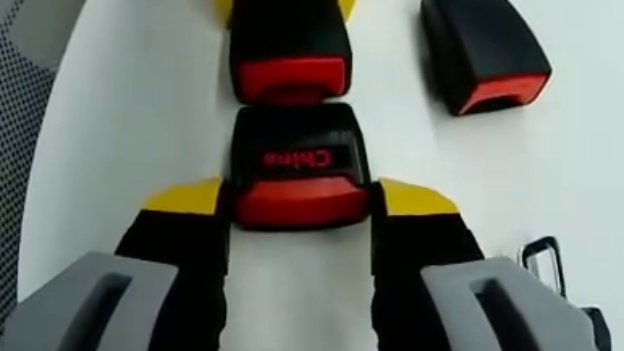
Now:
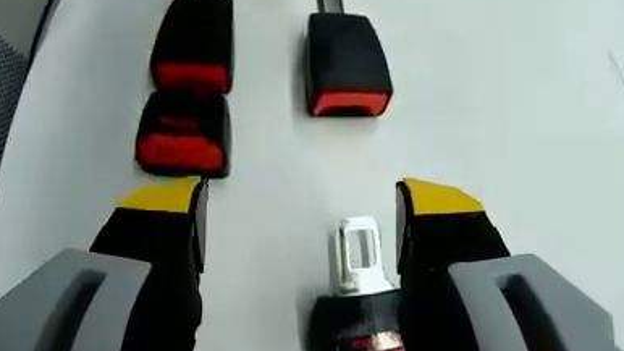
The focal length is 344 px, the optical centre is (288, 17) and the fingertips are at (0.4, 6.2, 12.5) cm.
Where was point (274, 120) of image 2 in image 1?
[407, 129]
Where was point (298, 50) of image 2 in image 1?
[417, 33]
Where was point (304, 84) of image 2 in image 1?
[435, 75]
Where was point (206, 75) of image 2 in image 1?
[311, 74]
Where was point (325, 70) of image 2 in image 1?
[475, 52]
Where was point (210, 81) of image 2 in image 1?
[320, 82]
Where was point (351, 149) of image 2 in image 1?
[509, 151]
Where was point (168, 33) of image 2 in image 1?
[243, 22]
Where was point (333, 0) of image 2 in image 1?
out of view
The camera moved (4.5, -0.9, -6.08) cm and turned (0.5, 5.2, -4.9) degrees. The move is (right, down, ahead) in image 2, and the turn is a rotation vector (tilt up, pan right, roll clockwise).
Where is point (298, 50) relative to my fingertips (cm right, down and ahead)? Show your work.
In image 1: (417, 33)
Lens distortion: small
With the camera's turn undone = (417, 33) rotated by (-0.5, -5.2, 4.9) degrees = (381, 45)
Shift in x = 381 - 298 = 83 px
Pixels from centre = 381 - 288 = 93 px
Depth = (focal length * move right - pixels from centre * move ahead) / shift = (344 * 4.5 - 93 * (-6.08)) / 83 = (1548 - (-565.44)) / 83 = 2113.44 / 83 = 25.5 cm
Right of the camera = (x - centre x) * depth / focal length = (298 - 288) * 25.5 / 344 = 0.7 cm
Down from the camera = (y - centre y) * depth / focal length = (50 - 17) * 25.5 / 344 = 2.4 cm
Offset = (right, down, depth) - fingertips = (0.7, 2.4, 25.5) - (0.4, 6.2, 12.5) = (0.3, -3.8, 13.0) cm
Would closing now pinch that exact spot? no
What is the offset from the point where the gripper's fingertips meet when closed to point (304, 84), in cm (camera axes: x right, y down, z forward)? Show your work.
In image 1: (435, 75)
Lens distortion: too large to triangulate
Depth by eye ~ 22.0 cm
Right of the camera = (x - centre x) * depth / focal length = (304 - 288) * 22.0 / 344 = 1.0 cm
Down from the camera = (y - centre y) * depth / focal length = (84 - 17) * 22.0 / 344 = 4.3 cm
Offset = (right, down, depth) - fingertips = (1.0, 4.3, 22.0) - (0.4, 6.2, 12.5) = (0.6, -1.9, 9.5) cm
Would closing now pinch that exact spot? no
